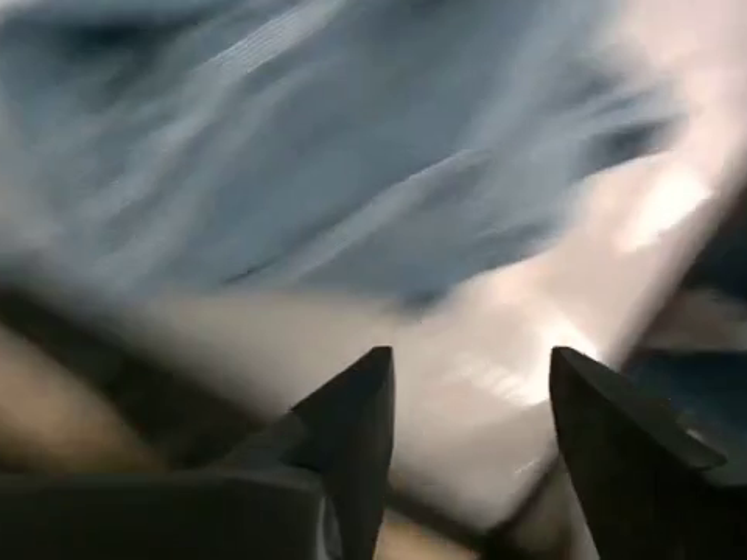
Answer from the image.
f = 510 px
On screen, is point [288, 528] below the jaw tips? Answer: yes
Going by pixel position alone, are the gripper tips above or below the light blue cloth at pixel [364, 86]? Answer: below
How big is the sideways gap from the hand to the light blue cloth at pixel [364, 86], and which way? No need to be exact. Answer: left 36 mm
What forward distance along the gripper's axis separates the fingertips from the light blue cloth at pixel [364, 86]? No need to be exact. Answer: 126 mm
